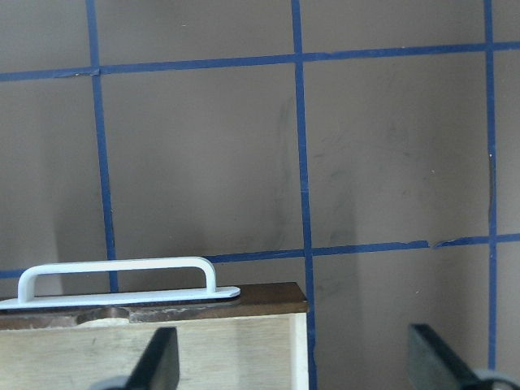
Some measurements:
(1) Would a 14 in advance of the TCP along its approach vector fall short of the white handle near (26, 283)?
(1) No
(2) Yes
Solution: 1
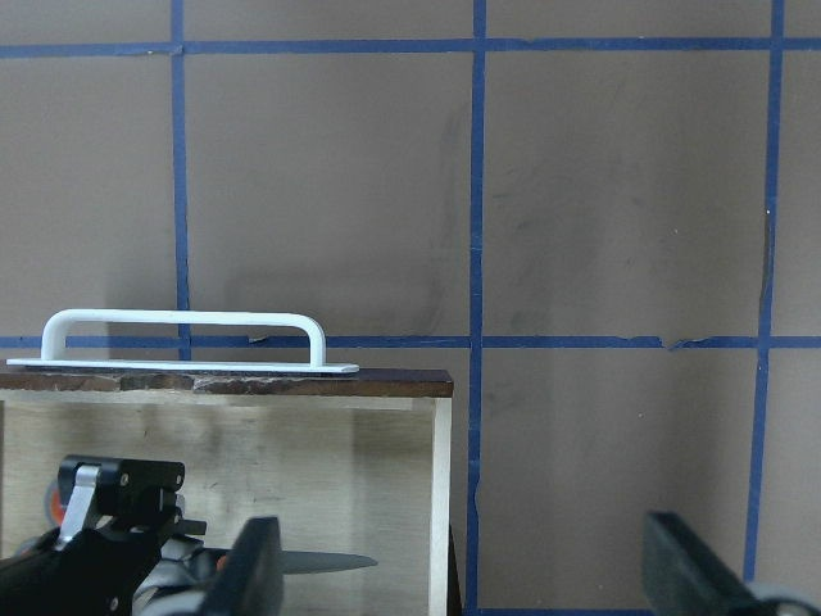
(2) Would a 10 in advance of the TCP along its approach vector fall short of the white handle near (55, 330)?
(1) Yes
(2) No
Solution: 2
